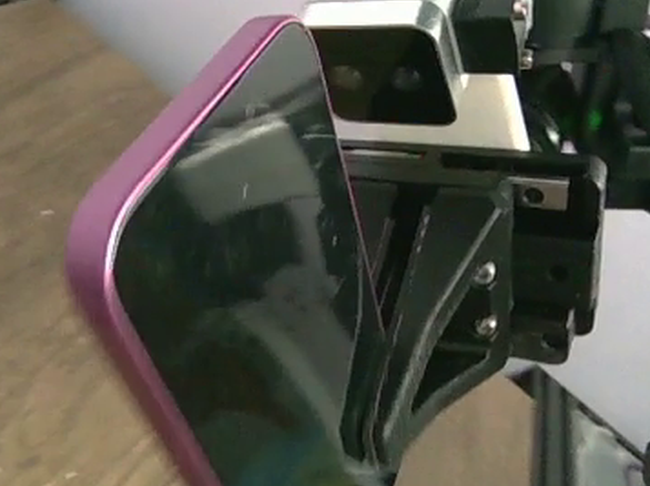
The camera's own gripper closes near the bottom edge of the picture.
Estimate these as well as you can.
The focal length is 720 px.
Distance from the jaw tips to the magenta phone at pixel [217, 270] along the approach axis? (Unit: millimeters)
30 mm.
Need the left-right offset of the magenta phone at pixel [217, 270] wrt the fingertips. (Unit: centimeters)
1.5 cm left.
